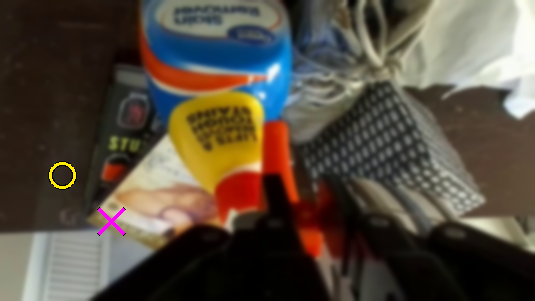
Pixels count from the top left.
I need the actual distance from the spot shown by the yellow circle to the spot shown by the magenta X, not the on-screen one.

83 mm

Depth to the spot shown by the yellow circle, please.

533 mm

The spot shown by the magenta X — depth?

530 mm

